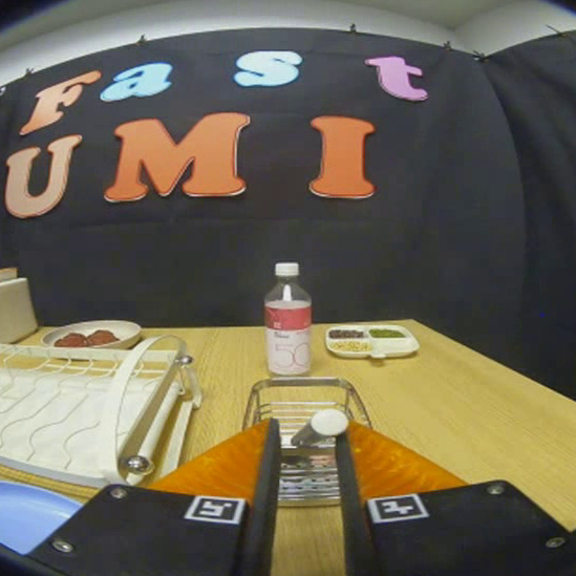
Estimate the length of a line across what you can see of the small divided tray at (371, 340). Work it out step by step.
Actual size ≈ 17.6 cm
Opposite edges: (324, 342), (418, 342)
Apparent size = 418 - 324 = 94 px
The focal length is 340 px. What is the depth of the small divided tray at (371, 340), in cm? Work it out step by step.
Distance = focal length · actual size / apparent size = 340 · 17.6 / 94 = 63.7 cm
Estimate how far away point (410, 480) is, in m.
0.090
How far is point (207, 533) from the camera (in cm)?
6.1
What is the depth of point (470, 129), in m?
0.728
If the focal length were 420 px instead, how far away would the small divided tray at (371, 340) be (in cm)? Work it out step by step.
Distance = focal length · actual size / apparent size = 420 · 17.6 / 94 = 78.6 cm
